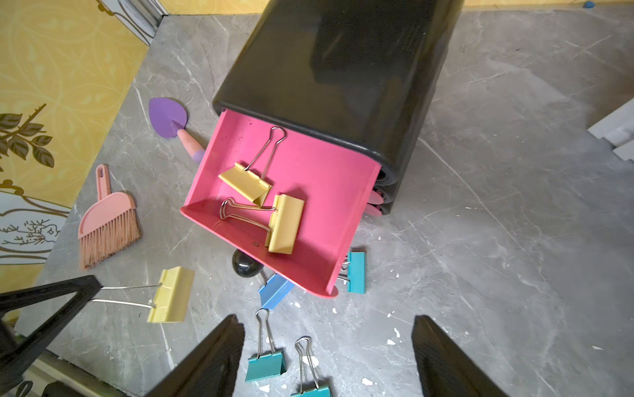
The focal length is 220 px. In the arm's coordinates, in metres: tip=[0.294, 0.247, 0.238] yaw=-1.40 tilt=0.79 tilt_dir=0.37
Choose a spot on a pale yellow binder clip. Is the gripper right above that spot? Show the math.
Pale yellow binder clip: at (287, 207)
Where the gripper would land: (357, 292)
Gap right in the image ≈ -0.055 m
Gap up in the image ≈ 0.076 m
Image right, in the arm's axes = (cos(yaw), sin(yaw)) = (cos(-1.40), sin(-1.40)) = (0.170, -0.985)
Image up, in the arm's axes = (-sin(yaw), cos(yaw)) = (0.985, 0.170)
Move = gap right × image right + gap up × image up = -0.055 × (0.170, -0.985) + 0.076 × (0.985, 0.170) = (0.066, 0.067) m
New position = tip + move = (0.294, 0.247) + (0.066, 0.067) = (0.360, 0.314) m
Length of the move = √(0.066² + 0.067²) = 0.094 m
Lined up (within 0.02 m)? 0.094 ≥ 0.02, so no
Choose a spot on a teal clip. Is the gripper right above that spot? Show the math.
Teal clip: at (267, 366)
Where the gripper would land: (357, 292)
Gap right in the image ≈ -0.123 m
Gap up in the image ≈ -0.087 m
Image right, in the arm's axes = (cos(yaw), sin(yaw)) = (cos(-1.40), sin(-1.40)) = (0.170, -0.985)
Image up, in the arm's axes = (-sin(yaw), cos(yaw)) = (0.985, 0.170)
Move = gap right × image right + gap up × image up = -0.123 × (0.170, -0.985) + (-0.087) × (0.985, 0.170) = (-0.107, 0.106) m
New position = tip + move = (0.294, 0.247) + (-0.107, 0.106) = (0.187, 0.353) m
Length of the move = √((-0.107)² + 0.106²) = 0.151 m
Lined up (within 0.02 m)? 0.151 ≥ 0.02, so no
